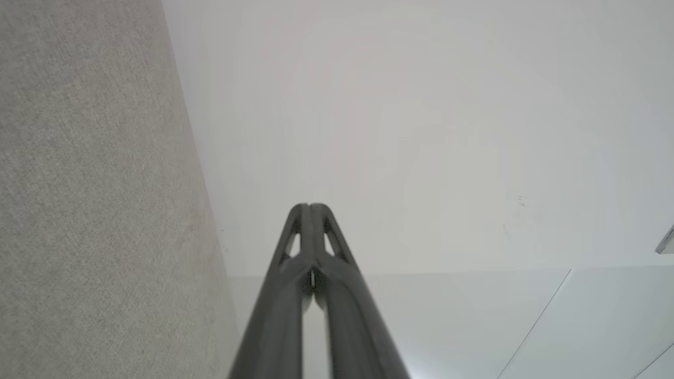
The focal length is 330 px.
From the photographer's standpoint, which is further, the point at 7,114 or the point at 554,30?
the point at 554,30

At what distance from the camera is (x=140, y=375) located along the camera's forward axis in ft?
0.749

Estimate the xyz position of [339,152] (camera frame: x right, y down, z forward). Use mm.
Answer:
(4, -69, 597)

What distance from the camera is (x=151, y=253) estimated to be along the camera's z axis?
24.1 cm

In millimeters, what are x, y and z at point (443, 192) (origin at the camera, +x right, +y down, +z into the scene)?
(208, 5, 653)

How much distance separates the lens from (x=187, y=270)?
0.998 feet

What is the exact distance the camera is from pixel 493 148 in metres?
0.590

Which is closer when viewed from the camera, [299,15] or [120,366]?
[120,366]

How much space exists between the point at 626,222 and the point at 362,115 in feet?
1.963

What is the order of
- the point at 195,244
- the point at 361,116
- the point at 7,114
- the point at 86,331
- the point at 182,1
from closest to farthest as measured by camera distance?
1. the point at 7,114
2. the point at 86,331
3. the point at 195,244
4. the point at 182,1
5. the point at 361,116

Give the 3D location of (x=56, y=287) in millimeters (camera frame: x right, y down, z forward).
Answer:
(-146, 52, 159)

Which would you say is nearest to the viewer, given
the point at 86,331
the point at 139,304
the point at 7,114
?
the point at 7,114

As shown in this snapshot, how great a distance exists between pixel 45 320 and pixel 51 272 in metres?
0.024

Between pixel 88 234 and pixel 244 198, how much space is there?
0.472m

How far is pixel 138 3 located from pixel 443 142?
0.501 m

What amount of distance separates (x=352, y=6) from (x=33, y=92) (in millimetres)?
424

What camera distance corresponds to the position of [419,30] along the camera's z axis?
0.480 metres

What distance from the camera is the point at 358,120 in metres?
0.562

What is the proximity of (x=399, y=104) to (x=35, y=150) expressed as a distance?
0.492 meters

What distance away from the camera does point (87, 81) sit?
0.584 ft

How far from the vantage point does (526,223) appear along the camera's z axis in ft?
2.276

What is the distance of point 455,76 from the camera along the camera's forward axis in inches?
20.50

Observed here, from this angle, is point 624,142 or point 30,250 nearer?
point 30,250
